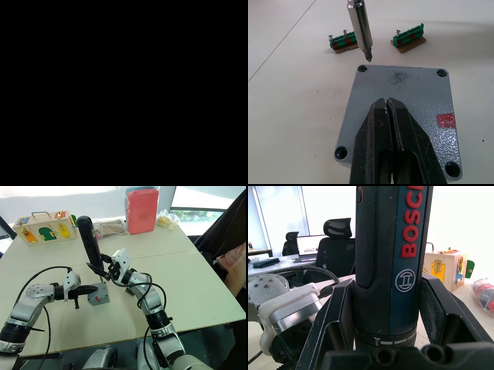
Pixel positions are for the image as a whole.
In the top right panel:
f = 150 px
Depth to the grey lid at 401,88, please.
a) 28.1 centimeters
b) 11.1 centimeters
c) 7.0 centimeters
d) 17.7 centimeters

b

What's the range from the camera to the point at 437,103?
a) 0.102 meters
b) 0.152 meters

a

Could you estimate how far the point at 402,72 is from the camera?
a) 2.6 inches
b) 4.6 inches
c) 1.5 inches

b

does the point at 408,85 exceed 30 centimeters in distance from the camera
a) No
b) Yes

a

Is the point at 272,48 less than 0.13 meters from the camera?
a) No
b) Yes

a

